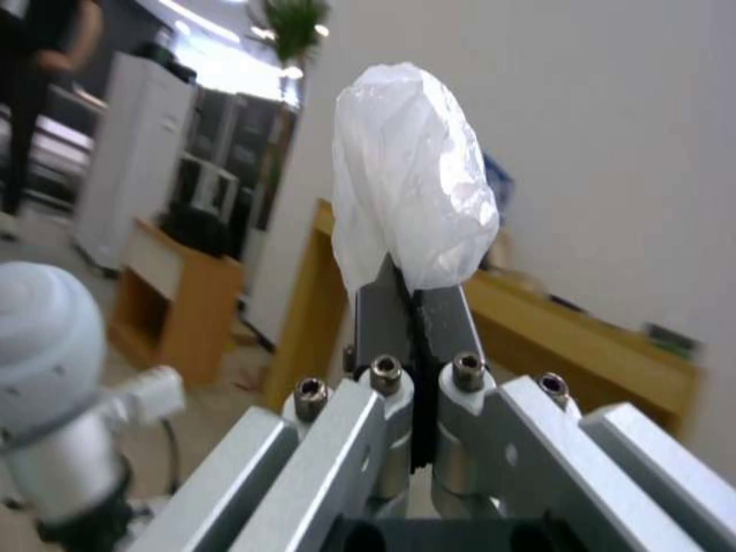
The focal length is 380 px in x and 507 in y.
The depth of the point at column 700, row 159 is 4.0 ft.
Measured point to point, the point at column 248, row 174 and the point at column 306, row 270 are 6.0 ft apart.
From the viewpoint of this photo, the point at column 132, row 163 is 7.6 ft away.
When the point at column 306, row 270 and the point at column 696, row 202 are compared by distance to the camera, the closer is the point at column 696, row 202.
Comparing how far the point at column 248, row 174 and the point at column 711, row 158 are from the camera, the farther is the point at column 248, row 174.
